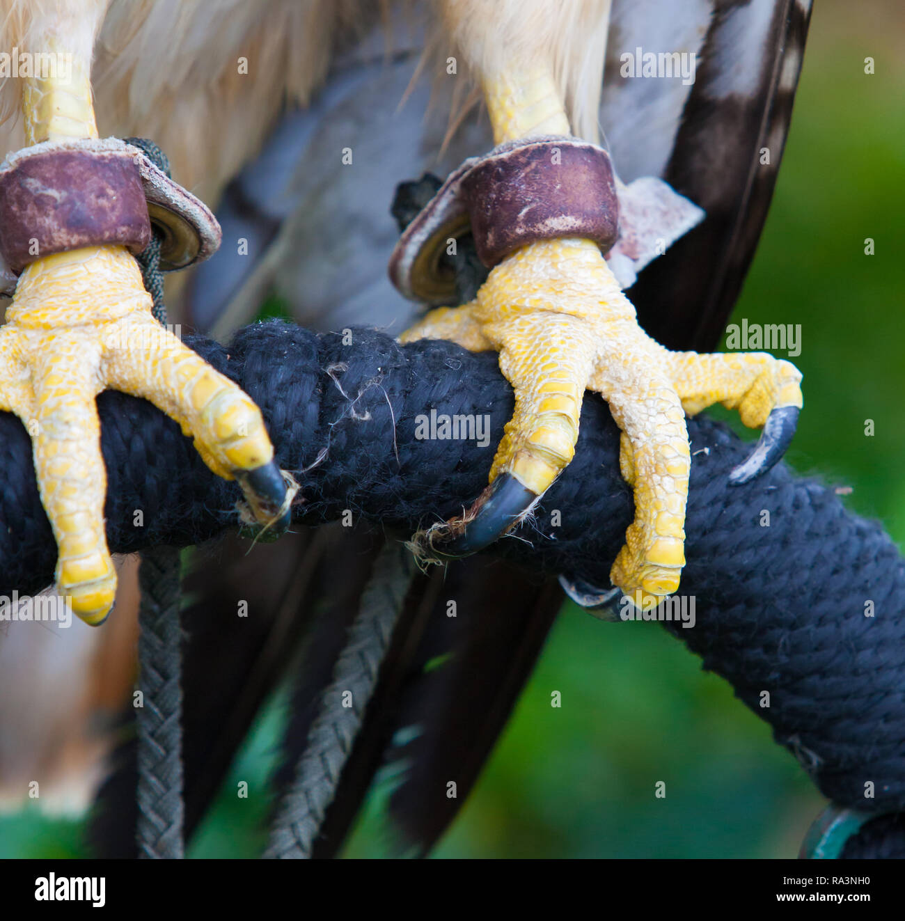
To grasp the leather strap at x=509, y=210, what opening width is needed?
A. 2.7 cm B. 1.5 cm
B
To grasp the black braided rope at x=159, y=646, what opening width is needed?
0.7 cm
Give me the depth of the black braided rope at x=159, y=646.
A. 24.2 cm B. 5.2 cm C. 11.2 cm D. 52.0 cm
A
How far does the leather strap at x=509, y=210 lie from the point of view of this shot?
A. 81.0 cm B. 11.6 cm C. 42.4 cm D. 22.2 cm
D
